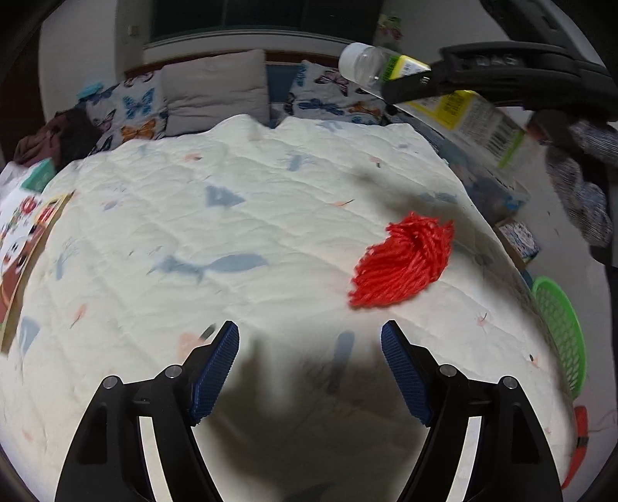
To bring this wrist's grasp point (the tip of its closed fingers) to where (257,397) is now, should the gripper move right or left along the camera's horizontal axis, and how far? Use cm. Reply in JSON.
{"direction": "left", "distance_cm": 3.1}

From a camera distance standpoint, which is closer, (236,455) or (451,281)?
(236,455)

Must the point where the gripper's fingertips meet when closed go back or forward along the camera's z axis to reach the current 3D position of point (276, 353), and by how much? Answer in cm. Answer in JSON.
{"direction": "forward", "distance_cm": 2.0}

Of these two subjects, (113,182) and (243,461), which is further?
(113,182)

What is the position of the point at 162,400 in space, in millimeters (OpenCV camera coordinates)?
(-47, 44, 56)

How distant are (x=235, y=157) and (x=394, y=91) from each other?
235 mm

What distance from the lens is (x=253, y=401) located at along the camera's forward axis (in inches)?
5.06

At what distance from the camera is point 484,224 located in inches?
11.70

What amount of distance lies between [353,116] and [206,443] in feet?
4.830

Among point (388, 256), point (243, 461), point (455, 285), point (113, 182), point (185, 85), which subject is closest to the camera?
point (243, 461)

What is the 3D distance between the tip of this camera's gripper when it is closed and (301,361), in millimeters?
37

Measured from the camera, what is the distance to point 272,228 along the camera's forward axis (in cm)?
22.1

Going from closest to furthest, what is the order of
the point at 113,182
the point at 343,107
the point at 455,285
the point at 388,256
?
the point at 388,256, the point at 455,285, the point at 113,182, the point at 343,107

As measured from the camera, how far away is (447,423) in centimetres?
4.8

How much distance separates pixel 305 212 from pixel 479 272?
0.706 ft

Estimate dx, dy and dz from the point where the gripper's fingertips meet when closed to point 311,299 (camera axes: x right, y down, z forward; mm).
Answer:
(3, -7, 50)

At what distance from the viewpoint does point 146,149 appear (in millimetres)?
296

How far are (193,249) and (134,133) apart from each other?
1313 mm

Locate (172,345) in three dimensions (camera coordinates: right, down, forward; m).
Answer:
(-0.095, 0.058, 0.140)

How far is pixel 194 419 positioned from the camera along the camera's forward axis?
0.058 meters

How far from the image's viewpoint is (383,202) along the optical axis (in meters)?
0.276

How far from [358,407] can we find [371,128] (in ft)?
1.565

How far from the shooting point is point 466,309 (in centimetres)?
19.4

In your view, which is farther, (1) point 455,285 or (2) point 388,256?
(1) point 455,285

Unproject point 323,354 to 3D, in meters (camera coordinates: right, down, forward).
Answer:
(0.010, 0.063, 0.155)

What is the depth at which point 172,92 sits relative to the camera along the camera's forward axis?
2.992ft

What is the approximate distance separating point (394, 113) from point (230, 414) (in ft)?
5.411
